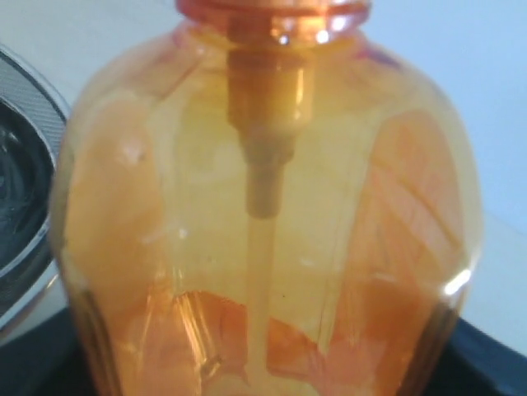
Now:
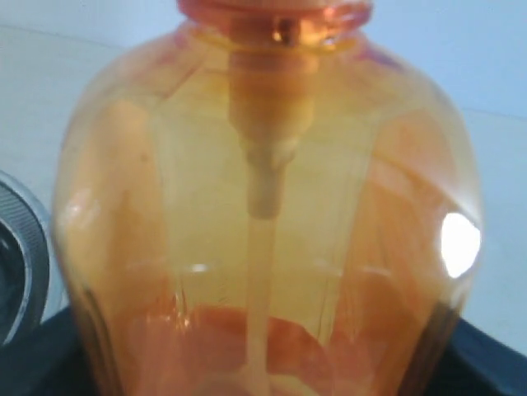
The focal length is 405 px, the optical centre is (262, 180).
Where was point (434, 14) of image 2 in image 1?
[476, 106]
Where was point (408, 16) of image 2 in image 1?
[453, 98]
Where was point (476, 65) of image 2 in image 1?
[492, 166]
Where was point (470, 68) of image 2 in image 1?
[486, 166]
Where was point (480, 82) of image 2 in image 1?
[489, 182]
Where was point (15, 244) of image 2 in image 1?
[47, 163]
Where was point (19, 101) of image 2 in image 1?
[69, 22]
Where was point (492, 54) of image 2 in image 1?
[510, 163]
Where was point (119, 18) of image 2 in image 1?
out of view
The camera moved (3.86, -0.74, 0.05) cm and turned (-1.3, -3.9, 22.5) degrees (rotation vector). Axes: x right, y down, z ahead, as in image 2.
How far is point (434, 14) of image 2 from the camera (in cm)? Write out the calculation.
In image 1: (476, 106)
Lens distortion: small
Corrected for the turn = (476, 106) rotated by (1.3, 3.9, -22.5) degrees = (464, 9)
Disparity in x = 464 − 434 = 30 px
Pixels from centre = 464 − 262 = 202 px
Depth = (focal length × move right − pixels from centre × move ahead) / disparity = (405 × 3.86 − 202 × 0.05) / 30 = (1563.3 − 10.1) / 30 = 1553.2 / 30 = 51.8 cm
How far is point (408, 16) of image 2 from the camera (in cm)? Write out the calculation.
In image 1: (453, 98)
Lens distortion: small
Corrected for the turn = (453, 98) rotated by (1.3, 3.9, -22.5) degrees = (438, 11)
Disparity in x = 438 − 408 = 30 px
Pixels from centre = 438 − 262 = 176 px
Depth = (focal length × move right − pixels from centre × move ahead) / disparity = (405 × 3.86 − 176 × 0.05) / 30 = (1563.3 − 8.8) / 30 = 1554.5 / 30 = 51.8 cm
